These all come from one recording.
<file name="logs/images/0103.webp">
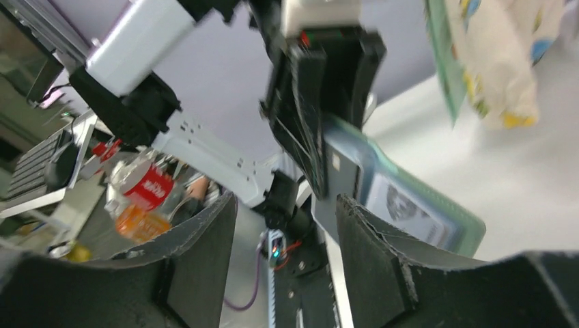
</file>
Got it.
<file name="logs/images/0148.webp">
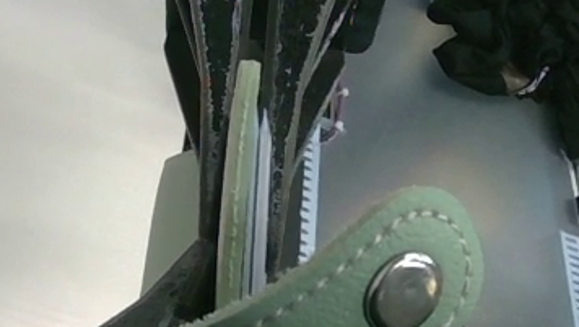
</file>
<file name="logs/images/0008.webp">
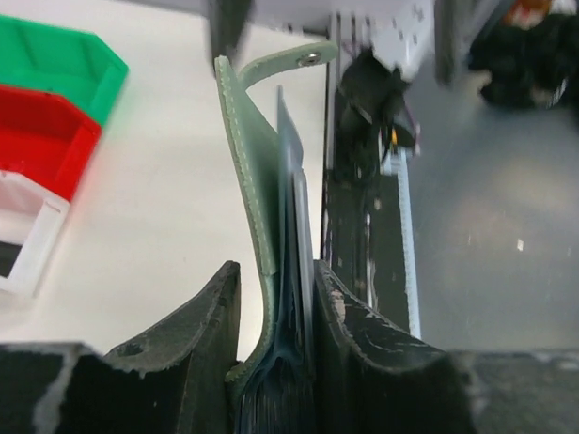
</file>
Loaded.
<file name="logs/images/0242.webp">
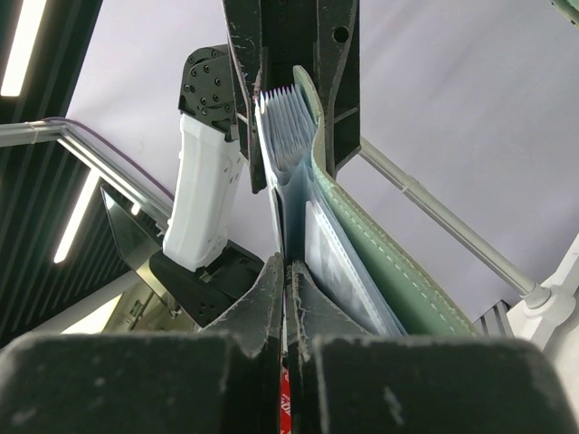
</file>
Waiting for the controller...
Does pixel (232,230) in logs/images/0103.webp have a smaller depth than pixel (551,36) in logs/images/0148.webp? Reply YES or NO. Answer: YES
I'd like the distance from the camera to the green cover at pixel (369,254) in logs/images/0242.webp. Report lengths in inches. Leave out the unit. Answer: 4.2
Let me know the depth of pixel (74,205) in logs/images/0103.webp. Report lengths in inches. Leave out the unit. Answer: 163.5
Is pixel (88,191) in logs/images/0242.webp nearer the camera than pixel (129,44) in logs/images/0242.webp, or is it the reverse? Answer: pixel (129,44) in logs/images/0242.webp
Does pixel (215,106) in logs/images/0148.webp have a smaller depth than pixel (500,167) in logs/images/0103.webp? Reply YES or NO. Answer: YES
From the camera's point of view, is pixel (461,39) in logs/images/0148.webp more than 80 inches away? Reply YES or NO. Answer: NO
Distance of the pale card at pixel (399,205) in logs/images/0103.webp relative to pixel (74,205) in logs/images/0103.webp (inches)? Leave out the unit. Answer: 199.6
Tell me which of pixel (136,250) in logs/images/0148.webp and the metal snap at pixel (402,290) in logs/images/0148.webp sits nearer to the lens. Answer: metal snap at pixel (402,290) in logs/images/0148.webp
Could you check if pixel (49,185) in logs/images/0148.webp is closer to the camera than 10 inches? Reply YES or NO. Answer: NO
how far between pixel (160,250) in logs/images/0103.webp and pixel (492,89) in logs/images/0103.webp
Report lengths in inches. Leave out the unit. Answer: 15.5
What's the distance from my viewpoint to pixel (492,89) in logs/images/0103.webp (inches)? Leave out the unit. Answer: 13.4
